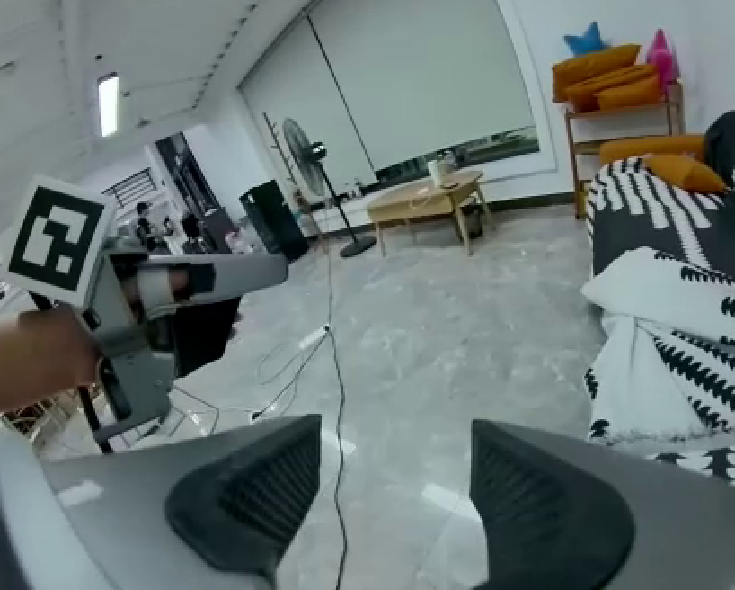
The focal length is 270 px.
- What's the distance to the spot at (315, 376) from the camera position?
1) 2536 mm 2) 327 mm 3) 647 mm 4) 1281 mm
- 4) 1281 mm
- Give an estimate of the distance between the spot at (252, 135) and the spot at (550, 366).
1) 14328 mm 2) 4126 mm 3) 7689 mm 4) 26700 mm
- 2) 4126 mm
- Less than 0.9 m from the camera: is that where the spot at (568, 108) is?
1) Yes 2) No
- 2) No
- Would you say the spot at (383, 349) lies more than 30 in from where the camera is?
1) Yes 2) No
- 1) Yes
